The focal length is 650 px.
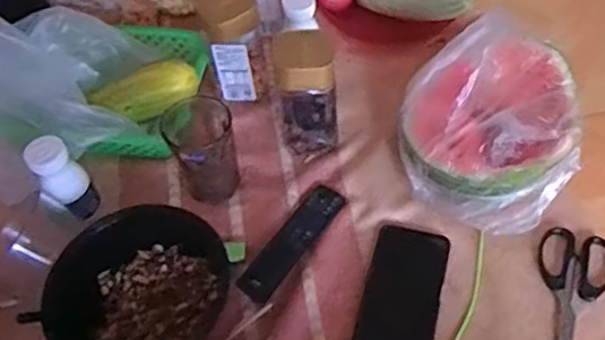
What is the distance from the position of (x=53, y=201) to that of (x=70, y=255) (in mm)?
80

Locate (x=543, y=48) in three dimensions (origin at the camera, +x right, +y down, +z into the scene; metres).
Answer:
(0.251, -0.127, 0.658)

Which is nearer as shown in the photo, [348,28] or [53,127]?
[53,127]

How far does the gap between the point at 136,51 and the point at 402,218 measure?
0.390 m

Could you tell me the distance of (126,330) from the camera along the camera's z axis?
632mm

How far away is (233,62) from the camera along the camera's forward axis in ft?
2.496

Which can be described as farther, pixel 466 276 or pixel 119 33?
pixel 119 33

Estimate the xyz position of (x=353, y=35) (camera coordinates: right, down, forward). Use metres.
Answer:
(0.070, -0.184, 0.874)

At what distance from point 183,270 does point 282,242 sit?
0.338 ft

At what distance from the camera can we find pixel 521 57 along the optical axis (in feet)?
2.106

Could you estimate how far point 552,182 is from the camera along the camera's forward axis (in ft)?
2.081

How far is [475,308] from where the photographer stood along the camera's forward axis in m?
0.644

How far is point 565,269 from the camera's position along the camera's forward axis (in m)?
0.655

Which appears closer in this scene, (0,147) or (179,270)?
(179,270)

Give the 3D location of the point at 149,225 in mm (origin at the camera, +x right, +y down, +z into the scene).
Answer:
(-154, 55, 673)

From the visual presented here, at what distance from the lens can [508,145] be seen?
582mm

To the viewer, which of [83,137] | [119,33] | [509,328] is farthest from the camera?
[119,33]

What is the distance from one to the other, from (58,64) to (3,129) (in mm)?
94

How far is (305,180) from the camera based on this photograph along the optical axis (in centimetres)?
74.6

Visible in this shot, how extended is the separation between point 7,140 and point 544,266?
1.982 ft

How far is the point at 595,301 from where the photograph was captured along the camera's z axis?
2.090 feet

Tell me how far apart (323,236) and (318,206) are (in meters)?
0.034

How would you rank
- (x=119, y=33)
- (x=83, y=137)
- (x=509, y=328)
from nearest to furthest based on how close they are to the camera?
(x=509, y=328)
(x=83, y=137)
(x=119, y=33)
